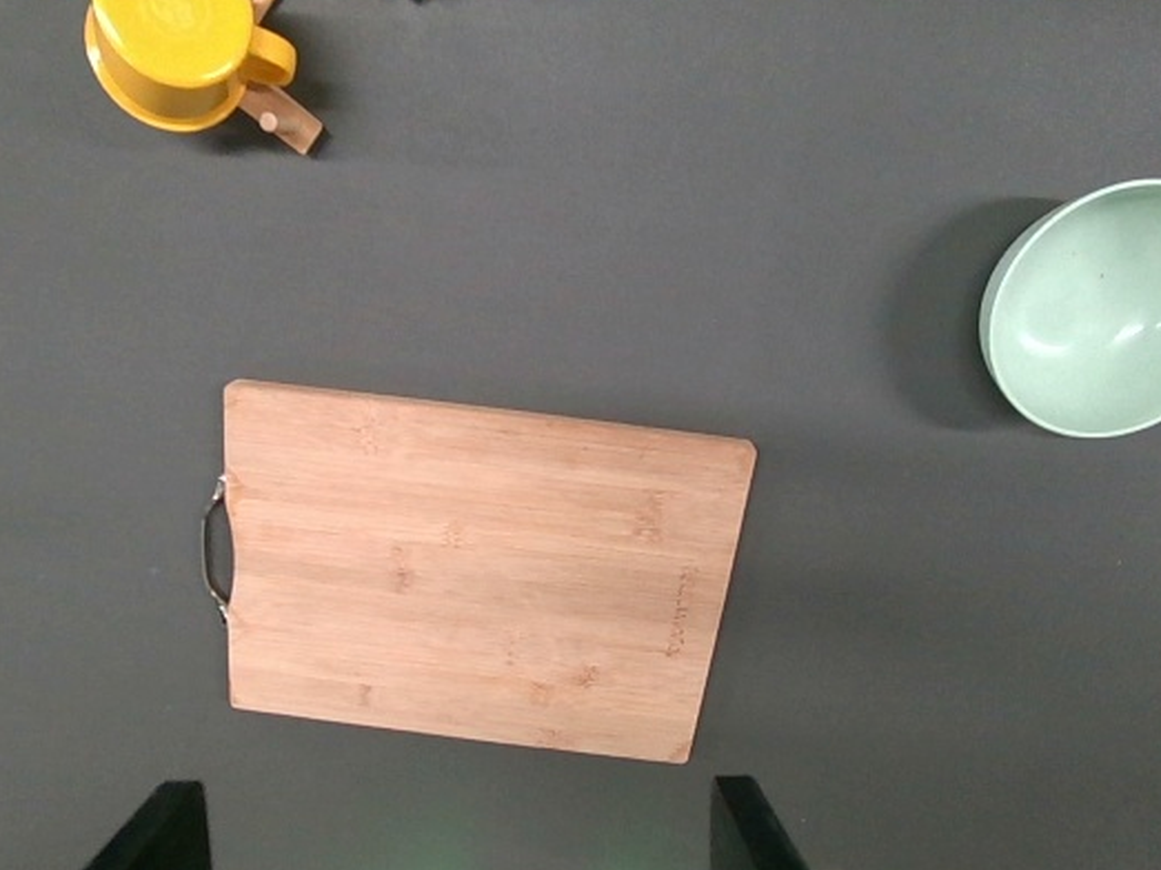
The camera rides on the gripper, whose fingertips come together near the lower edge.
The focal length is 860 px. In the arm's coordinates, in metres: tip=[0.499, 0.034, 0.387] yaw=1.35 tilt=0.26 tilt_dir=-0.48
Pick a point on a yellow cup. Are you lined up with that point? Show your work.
Yellow cup: at (178, 49)
Spot straight below the gripper: (541, 397)
Error right in the image ≈ -0.155 m
Error up in the image ≈ 0.183 m
Image right, in the arm's axes = (cos(yaw), sin(yaw)) = (cos(1.35), sin(1.35)) = (0.219, 0.976)
Image up, in the arm's axes = (-sin(yaw), cos(yaw)) = (-0.976, 0.219)
Move = error right × image right + error up × image up = -0.155 × (0.219, 0.976) + 0.183 × (-0.976, 0.219) = (-0.213, -0.111) m
New position = tip + move = (0.499, 0.034) + (-0.213, -0.111) = (0.286, -0.077) m
Length of the move = √((-0.213)² + (-0.111)²) = 0.240 m
Lined up (within 0.02 m)? 0.240 ≥ 0.02, so no
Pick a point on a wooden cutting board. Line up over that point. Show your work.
Wooden cutting board: at (458, 571)
Spot straight below the gripper: (541, 397)
Error right in the image ≈ -0.055 m
Error up in the image ≈ -0.113 m
Image right, in the arm's axes = (cos(yaw), sin(yaw)) = (cos(1.35), sin(1.35)) = (0.219, 0.976)
Image up, in the arm's axes = (-sin(yaw), cos(yaw)) = (-0.976, 0.219)
Move = error right × image right + error up × image up = -0.055 × (0.219, 0.976) + (-0.113) × (-0.976, 0.219) = (0.098, -0.078) m
New position = tip + move = (0.499, 0.034) + (0.098, -0.078) = (0.597, -0.044) m
Length of the move = √(0.098² + (-0.078)²) = 0.125 m
Lined up to begin with (within 0.02 m)? 0.125 ≥ 0.02, so no
